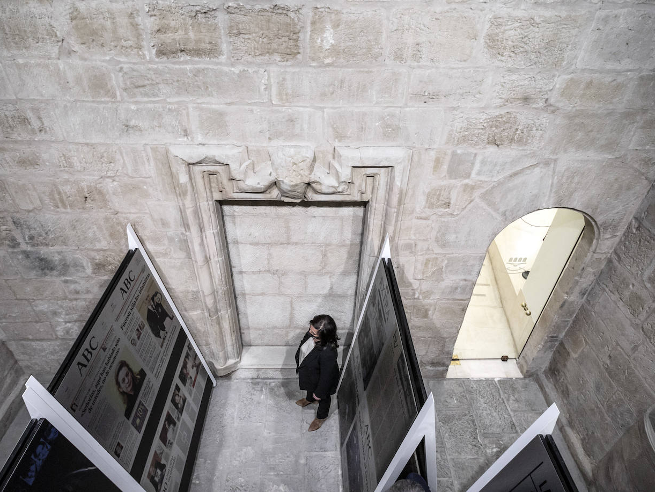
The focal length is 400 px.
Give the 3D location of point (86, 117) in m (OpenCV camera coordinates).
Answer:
(-1.44, -0.77, 2.35)

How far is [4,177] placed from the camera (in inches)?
101

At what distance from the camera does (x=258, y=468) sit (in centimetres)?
345

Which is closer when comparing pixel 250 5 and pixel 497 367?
pixel 250 5

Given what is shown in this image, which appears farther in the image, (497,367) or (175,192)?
(497,367)

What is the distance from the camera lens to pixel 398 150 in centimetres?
257

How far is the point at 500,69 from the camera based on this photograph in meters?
2.30

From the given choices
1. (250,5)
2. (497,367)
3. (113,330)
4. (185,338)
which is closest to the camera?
(250,5)

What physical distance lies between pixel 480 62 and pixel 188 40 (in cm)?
164

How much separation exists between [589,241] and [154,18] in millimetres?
3480

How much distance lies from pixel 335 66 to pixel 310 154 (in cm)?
55

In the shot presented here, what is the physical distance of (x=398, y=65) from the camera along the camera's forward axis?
2.25 m

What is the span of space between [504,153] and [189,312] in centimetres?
280

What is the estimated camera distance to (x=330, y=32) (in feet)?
7.02

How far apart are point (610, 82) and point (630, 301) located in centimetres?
168

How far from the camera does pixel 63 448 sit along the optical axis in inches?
72.6

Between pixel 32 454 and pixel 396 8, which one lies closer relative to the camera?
pixel 32 454

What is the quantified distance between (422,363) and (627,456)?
1.71 metres

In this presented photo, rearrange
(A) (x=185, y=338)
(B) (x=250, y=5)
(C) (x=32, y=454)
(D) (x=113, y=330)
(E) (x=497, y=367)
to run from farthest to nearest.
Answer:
(E) (x=497, y=367) → (A) (x=185, y=338) → (D) (x=113, y=330) → (B) (x=250, y=5) → (C) (x=32, y=454)

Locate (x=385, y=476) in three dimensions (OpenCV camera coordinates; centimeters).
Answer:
(33, 130, 223)

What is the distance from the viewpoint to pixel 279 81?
7.50 feet

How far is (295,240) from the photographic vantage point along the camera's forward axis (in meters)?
3.31

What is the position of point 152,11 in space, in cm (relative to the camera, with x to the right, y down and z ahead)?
(-91, -122, 205)
